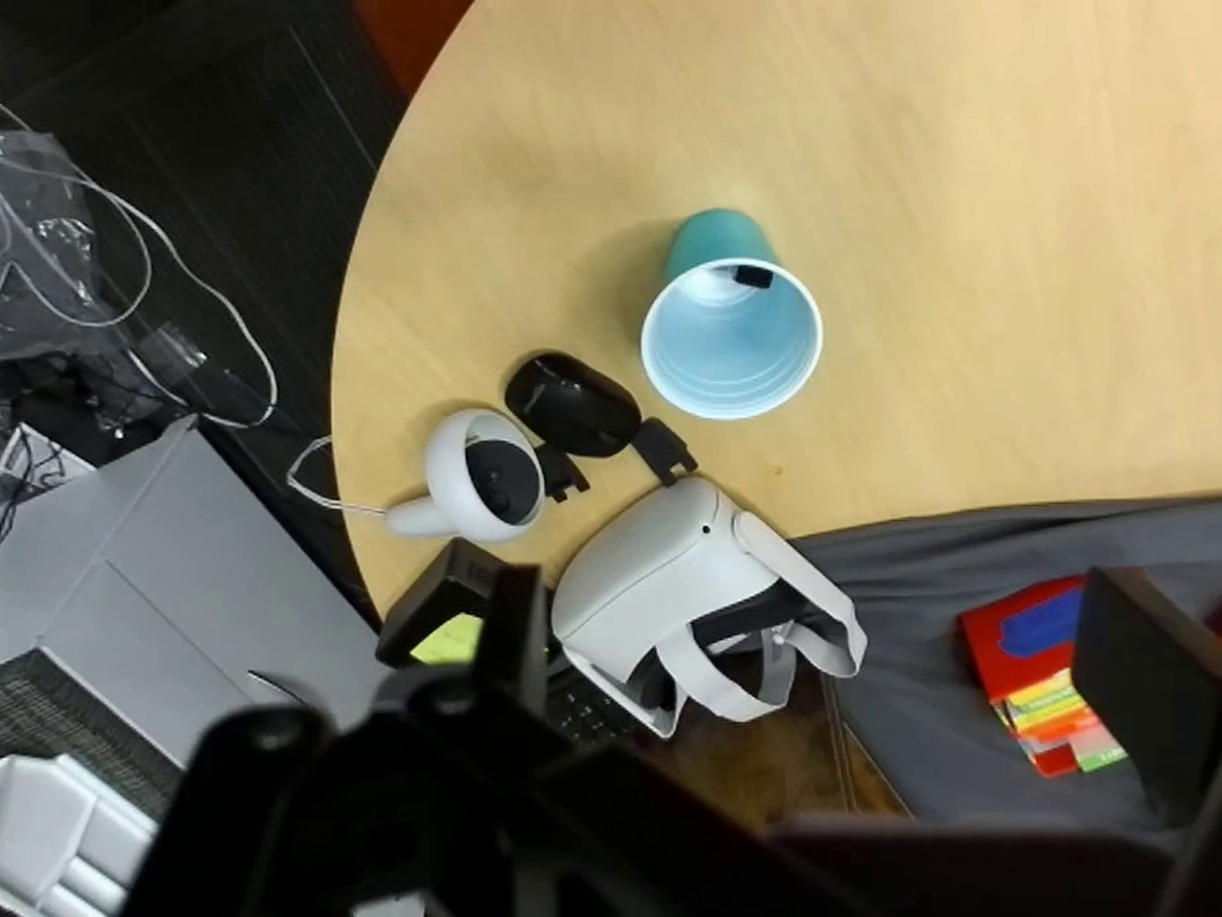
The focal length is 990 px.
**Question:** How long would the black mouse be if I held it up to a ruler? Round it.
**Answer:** 9 cm.

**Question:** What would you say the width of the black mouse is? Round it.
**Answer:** 6 cm.

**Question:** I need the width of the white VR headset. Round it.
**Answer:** 18 cm.

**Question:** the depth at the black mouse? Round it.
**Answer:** 64 cm.

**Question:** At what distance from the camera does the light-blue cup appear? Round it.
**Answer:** 59 cm.

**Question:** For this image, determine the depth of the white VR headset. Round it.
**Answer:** 66 cm.

